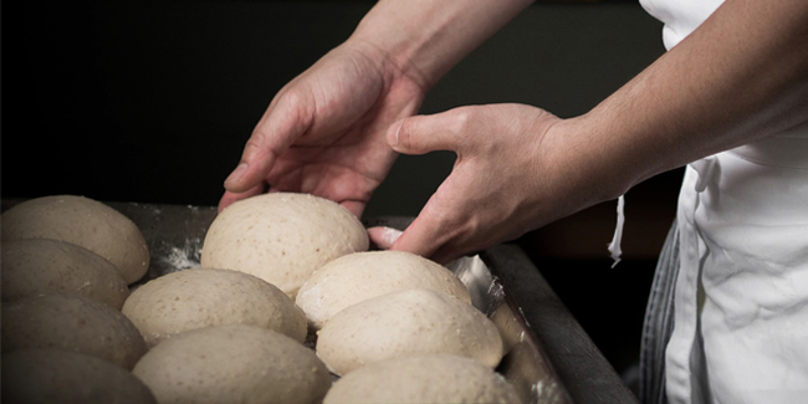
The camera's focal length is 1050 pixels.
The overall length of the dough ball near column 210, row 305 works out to 121 mm.
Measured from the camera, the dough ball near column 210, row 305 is 711 mm away.
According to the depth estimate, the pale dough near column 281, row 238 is 851 mm from the camera.
